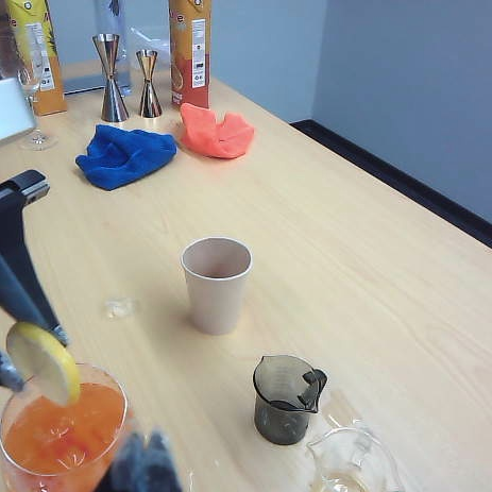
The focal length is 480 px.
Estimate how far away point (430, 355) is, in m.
0.524
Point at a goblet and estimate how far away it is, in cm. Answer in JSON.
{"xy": [60, 436], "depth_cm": 25.9}
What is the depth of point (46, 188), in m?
0.295
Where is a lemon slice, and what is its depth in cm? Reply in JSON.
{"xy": [46, 365], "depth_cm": 25.1}
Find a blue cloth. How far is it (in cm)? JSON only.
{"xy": [124, 154], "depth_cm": 84.5}
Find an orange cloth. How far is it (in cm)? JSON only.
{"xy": [217, 130], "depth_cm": 93.3}
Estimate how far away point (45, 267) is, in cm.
64.9
